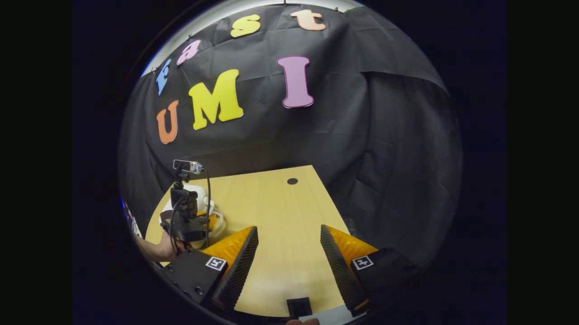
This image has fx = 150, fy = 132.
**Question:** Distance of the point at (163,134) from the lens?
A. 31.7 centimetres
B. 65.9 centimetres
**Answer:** B

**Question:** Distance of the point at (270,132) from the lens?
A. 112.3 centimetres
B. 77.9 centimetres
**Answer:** B

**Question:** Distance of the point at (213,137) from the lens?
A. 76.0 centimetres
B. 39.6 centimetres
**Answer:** A

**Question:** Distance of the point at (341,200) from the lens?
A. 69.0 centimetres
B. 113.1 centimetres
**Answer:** B

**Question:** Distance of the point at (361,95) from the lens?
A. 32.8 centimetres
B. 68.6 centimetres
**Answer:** B

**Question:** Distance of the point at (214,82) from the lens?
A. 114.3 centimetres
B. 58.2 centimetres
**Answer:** B

